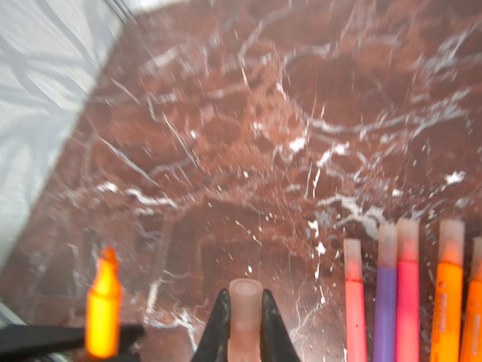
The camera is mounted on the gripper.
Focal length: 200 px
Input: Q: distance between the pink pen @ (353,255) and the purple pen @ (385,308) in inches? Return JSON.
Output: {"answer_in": 1.8}
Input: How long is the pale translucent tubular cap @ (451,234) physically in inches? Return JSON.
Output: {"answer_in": 1.4}
